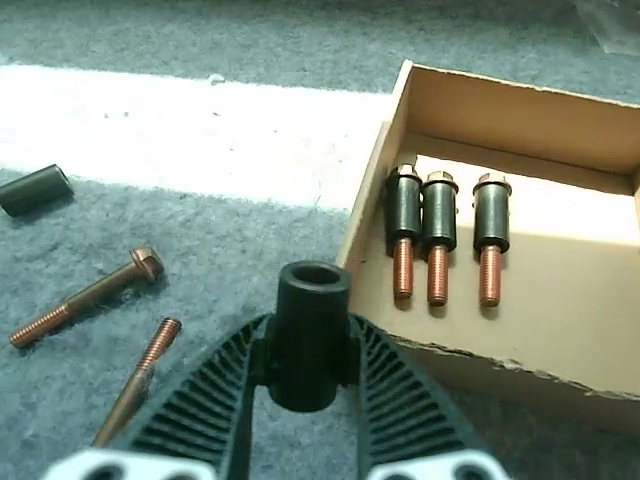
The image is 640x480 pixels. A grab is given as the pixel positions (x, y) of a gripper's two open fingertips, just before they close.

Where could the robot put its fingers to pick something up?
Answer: [[81, 277], [100, 324]]

